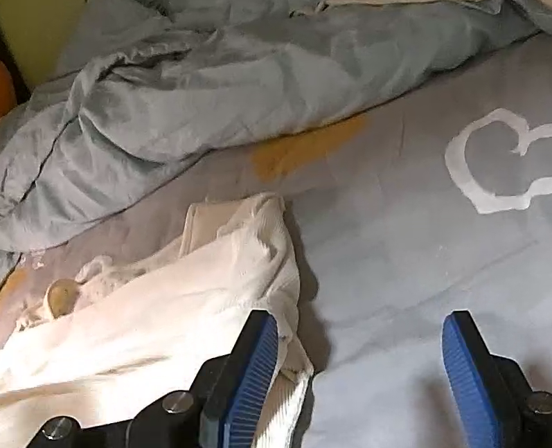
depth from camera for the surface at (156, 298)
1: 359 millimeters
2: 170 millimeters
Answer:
1: 359 millimeters
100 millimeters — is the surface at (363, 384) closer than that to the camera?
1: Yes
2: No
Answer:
2: No
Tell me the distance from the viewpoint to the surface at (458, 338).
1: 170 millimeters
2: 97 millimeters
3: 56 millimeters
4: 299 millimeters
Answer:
2: 97 millimeters
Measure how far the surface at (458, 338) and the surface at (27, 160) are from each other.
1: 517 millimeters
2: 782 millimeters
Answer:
2: 782 millimeters
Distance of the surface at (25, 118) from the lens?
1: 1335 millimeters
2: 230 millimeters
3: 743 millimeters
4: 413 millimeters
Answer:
3: 743 millimeters
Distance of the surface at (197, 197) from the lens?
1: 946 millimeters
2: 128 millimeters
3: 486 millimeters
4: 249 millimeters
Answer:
3: 486 millimeters
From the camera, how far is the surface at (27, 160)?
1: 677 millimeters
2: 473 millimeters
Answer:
1: 677 millimeters
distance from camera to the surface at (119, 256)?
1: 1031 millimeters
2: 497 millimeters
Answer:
2: 497 millimeters
